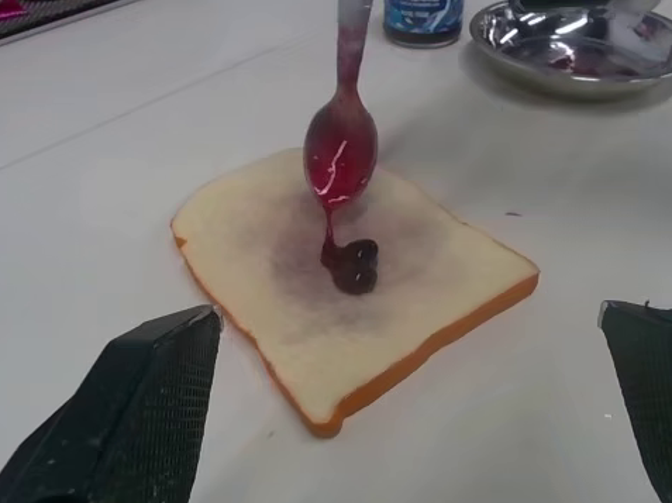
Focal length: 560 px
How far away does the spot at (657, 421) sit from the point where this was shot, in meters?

The spot at (657, 421) sits about 0.079m away.

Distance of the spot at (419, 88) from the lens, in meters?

I'd estimate 0.352m.

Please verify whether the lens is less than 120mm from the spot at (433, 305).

No.

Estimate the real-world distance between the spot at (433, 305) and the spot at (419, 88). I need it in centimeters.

It's about 19.4cm.

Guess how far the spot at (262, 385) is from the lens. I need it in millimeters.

192mm, roughly.

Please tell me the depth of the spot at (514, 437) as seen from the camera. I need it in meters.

It's roughly 0.171m from the lens.

